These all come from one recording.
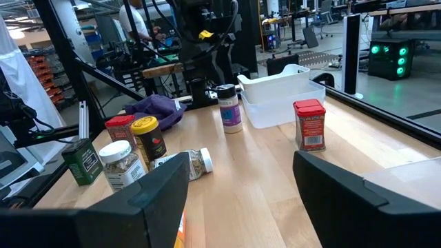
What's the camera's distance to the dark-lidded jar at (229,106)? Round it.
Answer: 53 centimetres.
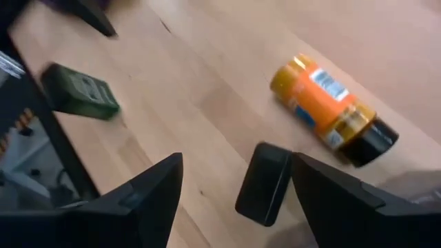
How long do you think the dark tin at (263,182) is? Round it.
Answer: 6 centimetres.
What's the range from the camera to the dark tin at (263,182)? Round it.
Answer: 17 centimetres.
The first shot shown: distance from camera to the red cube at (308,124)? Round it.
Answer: 39 centimetres.
